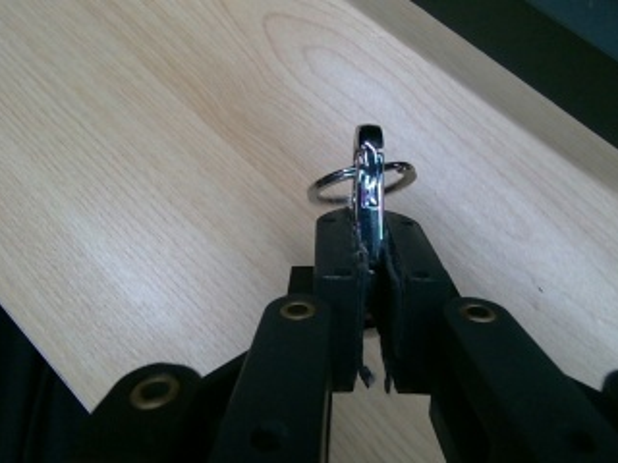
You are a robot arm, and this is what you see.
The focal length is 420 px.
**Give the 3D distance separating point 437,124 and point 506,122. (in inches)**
0.9 inches

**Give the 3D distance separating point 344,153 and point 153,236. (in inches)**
2.8 inches

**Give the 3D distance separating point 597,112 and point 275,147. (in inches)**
4.2 inches

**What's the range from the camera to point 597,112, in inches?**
5.2 inches

